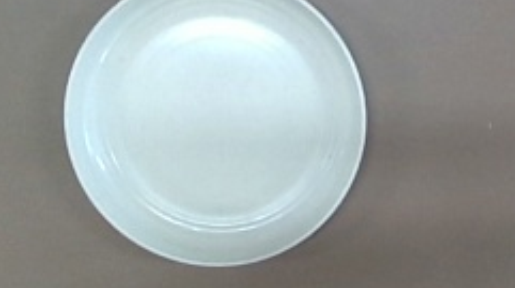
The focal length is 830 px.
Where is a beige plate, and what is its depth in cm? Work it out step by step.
Pixel: (214, 120)
Edges: (65, 118), (366, 118)
Apparent span = 366 - 65 = 301 px
Actual span: about 19.9 cm
Distance = focal length * actual span / apparent span = 830 * 19.9 / 301 = 54.9 cm
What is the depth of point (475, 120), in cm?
57.1
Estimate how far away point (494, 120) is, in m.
0.57
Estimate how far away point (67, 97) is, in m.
0.54
